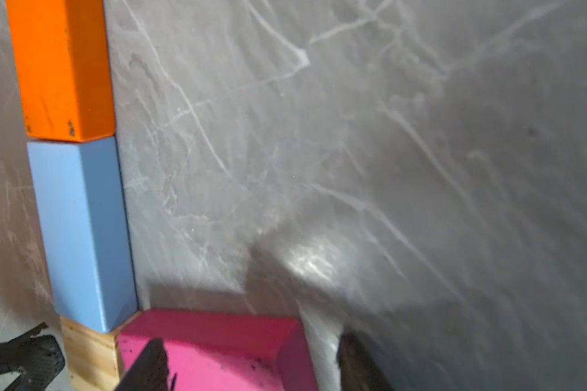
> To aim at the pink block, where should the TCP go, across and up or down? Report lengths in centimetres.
Left: 0.8 cm / down: 0.8 cm.
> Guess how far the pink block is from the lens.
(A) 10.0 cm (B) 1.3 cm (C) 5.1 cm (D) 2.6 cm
A
